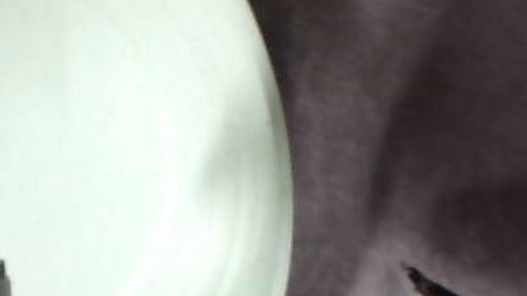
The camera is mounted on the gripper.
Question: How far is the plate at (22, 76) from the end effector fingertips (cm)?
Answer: About 9.3 cm

